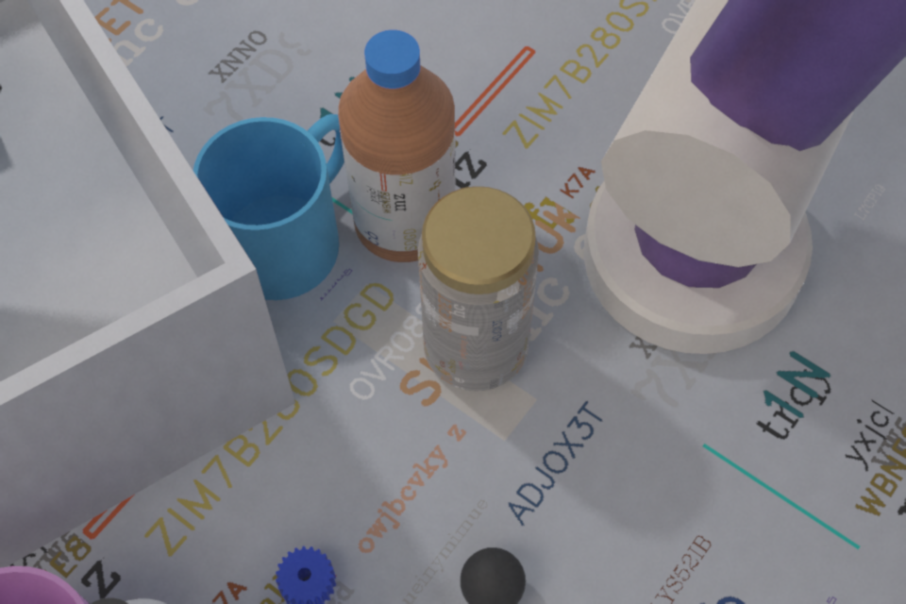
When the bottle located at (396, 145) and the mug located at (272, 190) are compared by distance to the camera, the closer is the bottle.
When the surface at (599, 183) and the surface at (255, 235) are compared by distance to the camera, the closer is the surface at (255, 235).
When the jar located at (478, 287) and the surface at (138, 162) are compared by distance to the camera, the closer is the jar located at (478, 287).
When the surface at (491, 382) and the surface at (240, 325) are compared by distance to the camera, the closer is the surface at (240, 325).
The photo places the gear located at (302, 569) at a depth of 71 centimeters.
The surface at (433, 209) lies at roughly 68 centimeters from the camera.
